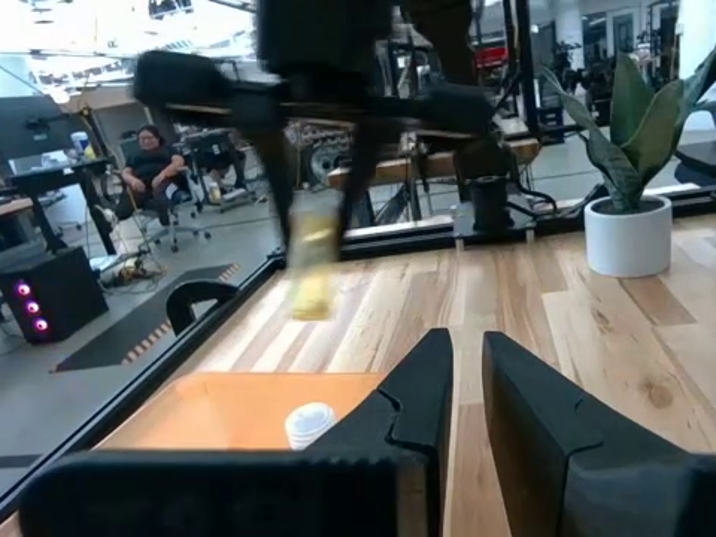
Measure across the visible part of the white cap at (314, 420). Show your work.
Real size ≈ 3.2 cm
Edge pixels: (288, 434), (333, 411)
Size in pixels = sqrt((333 - 288)^2 + (434 - 411)^2) = 51 px
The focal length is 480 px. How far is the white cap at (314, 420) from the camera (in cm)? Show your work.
Depth = focal length * real size / size in pixels = 480 * 3.2 / 51 = 30.1 cm
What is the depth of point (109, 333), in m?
3.17
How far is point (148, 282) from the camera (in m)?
4.09
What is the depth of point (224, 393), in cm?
38.6
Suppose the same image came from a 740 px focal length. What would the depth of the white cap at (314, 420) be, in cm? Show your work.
Depth = focal length * real size / size in pixels = 740 * 3.2 / 51 = 46.4 cm
